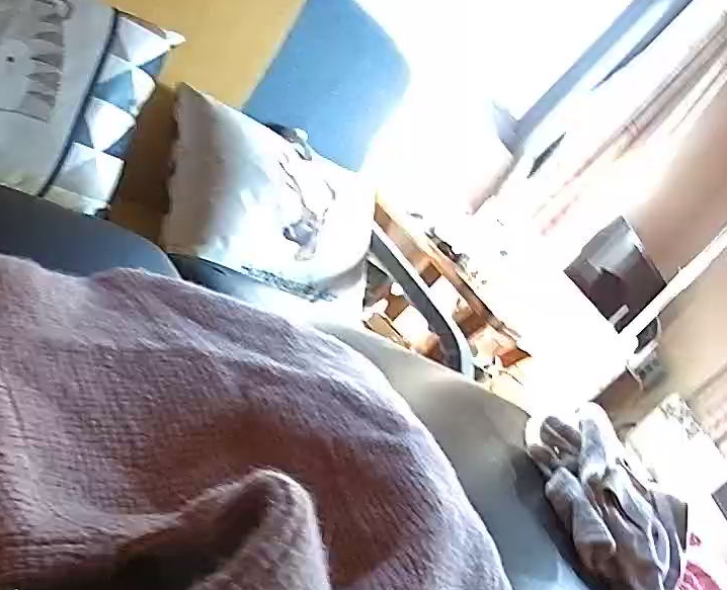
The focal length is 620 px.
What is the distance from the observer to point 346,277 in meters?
1.198

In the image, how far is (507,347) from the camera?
5.649 feet

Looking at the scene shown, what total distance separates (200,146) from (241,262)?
19.4cm

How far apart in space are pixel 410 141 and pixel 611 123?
803 mm

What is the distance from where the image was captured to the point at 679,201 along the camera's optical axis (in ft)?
9.312

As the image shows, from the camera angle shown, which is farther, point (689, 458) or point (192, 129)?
point (689, 458)

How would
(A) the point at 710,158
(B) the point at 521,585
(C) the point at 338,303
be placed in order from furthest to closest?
(A) the point at 710,158
(C) the point at 338,303
(B) the point at 521,585

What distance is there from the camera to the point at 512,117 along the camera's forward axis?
6.524 ft

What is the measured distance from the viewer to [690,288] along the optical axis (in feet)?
10.484

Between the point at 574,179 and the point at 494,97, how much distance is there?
0.397m

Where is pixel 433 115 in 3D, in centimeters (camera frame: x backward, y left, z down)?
(-170.1, -21.0, -50.3)

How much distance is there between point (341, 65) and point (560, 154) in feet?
3.598

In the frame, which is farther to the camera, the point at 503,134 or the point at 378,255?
the point at 503,134

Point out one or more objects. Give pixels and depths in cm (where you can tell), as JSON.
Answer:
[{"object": "sweater", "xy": [141, 427]}, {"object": "small grey cloth", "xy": [607, 498], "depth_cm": 79.3}]

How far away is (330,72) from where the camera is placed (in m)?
1.159

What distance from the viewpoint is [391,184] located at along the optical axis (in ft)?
5.659

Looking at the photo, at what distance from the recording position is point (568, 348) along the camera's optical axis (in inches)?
94.45

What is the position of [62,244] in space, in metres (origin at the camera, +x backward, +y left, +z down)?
(-0.394, 0.203, -0.041)
